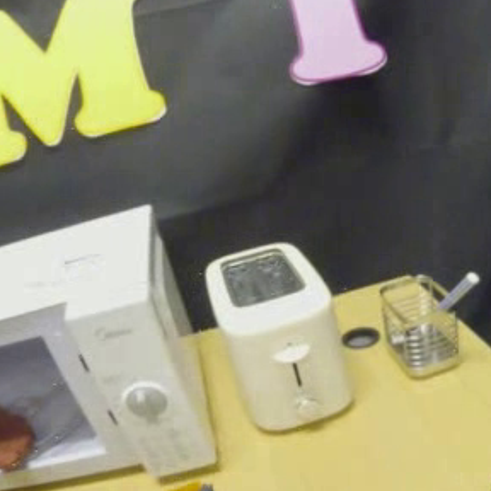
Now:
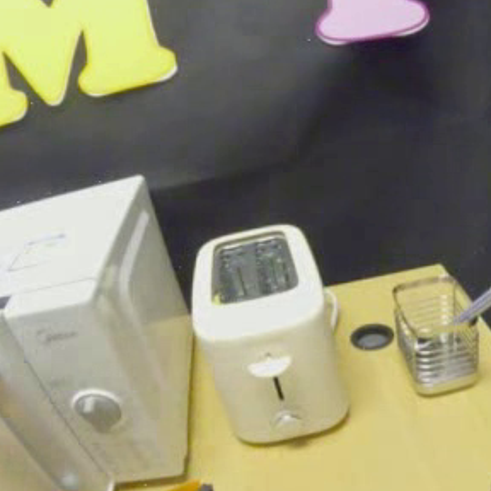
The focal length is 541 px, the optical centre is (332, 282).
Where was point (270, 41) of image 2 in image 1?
[249, 83]
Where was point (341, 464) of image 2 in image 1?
[354, 443]
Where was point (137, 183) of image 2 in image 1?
[146, 211]
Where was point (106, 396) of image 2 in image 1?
[155, 388]
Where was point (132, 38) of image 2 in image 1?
[124, 82]
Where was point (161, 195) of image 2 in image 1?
[164, 224]
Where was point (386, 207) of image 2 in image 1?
[357, 227]
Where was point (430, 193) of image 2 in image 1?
[394, 214]
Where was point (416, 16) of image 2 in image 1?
[376, 57]
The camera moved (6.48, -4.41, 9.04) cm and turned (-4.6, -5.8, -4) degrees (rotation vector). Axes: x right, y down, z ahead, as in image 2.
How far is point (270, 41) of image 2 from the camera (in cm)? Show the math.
Same point in image 1: (249, 83)
Lens distortion: too large to triangulate
Depth ≈ 72.3 cm
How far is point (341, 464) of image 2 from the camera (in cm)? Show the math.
Same point in image 1: (354, 443)
Lens distortion: too large to triangulate
Depth ≈ 49.1 cm
